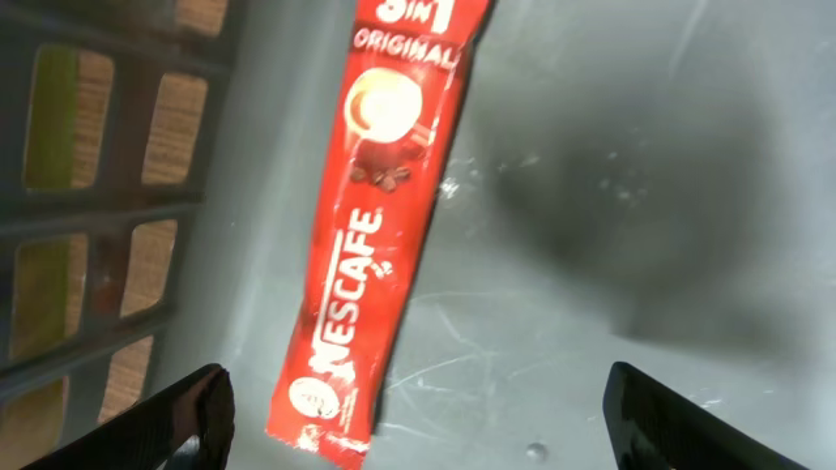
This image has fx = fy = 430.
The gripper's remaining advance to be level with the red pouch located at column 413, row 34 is 0.037 m.
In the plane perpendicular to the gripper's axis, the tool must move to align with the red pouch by 0.000 m left and 0.071 m up.
